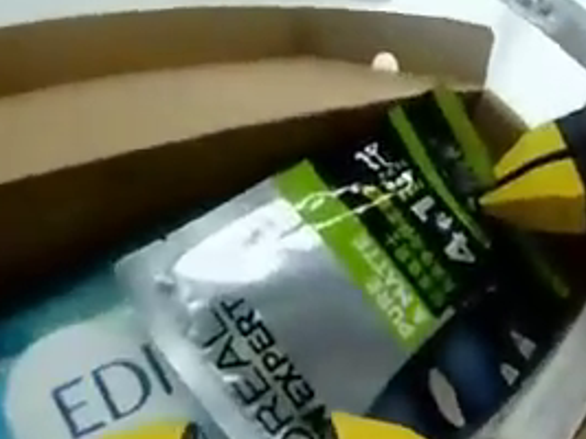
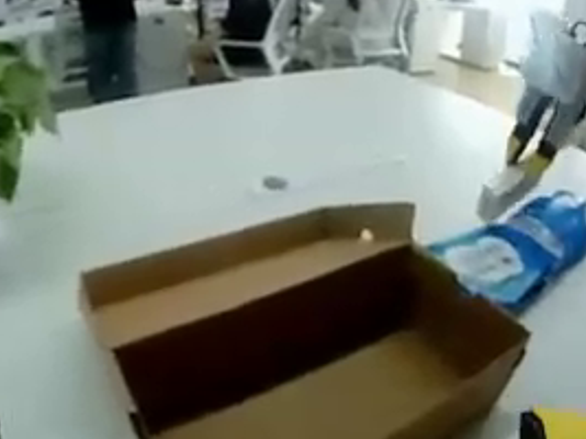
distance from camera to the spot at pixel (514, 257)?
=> Approximately 50.6 centimeters.
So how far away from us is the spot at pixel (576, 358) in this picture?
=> Approximately 41.1 centimeters.
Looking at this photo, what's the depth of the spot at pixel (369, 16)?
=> Approximately 301.6 centimeters.
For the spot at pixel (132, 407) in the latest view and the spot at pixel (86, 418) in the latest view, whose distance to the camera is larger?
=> The spot at pixel (86, 418) in the latest view.
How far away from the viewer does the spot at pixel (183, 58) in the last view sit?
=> Approximately 301.2 centimeters.
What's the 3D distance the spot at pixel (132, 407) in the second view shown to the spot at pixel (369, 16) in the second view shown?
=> Approximately 322.0 centimeters.
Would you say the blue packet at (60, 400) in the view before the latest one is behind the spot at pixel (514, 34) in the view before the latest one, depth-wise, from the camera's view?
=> Nope.
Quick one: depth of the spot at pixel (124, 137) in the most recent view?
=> Approximately 88.6 centimeters.
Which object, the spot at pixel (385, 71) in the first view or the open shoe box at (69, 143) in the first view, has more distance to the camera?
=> The spot at pixel (385, 71) in the first view.
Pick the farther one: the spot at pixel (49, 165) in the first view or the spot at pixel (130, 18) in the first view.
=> The spot at pixel (130, 18) in the first view.
